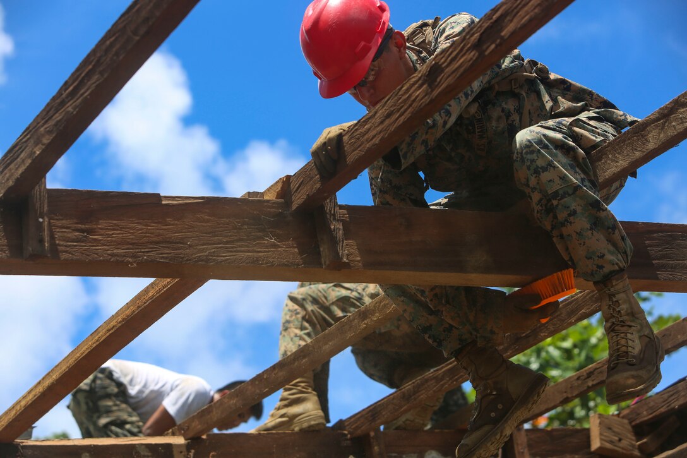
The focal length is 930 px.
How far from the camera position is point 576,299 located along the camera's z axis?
5254mm

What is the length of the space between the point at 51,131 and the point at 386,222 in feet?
4.35

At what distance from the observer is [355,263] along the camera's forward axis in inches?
136

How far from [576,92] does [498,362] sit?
49.7 inches

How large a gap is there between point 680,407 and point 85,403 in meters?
4.26

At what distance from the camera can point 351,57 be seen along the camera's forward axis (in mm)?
3822

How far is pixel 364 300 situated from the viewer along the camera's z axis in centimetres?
668

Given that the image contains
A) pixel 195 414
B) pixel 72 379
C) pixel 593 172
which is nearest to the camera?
pixel 593 172

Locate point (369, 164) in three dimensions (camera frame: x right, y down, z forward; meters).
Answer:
(0.09, -0.22, 3.24)

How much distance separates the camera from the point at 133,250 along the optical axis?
3.14m

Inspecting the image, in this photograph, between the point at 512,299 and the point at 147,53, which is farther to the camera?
the point at 512,299

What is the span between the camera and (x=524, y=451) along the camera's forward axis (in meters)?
5.94

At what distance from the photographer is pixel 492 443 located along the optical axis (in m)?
3.85

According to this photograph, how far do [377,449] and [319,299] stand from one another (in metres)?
1.37

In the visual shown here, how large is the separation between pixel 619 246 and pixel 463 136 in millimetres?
898

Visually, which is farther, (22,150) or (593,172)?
(593,172)

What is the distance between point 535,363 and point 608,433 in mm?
5776

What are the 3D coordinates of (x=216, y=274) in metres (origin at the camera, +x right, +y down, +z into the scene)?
(-0.45, 0.16, 3.31)

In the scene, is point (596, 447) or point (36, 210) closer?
point (36, 210)

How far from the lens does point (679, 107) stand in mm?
3807

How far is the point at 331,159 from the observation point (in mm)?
3285

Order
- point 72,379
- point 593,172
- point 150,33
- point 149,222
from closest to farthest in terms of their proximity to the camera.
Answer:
point 150,33 → point 149,222 → point 593,172 → point 72,379

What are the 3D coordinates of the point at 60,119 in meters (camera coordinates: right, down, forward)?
(-0.86, -0.33, 2.82)
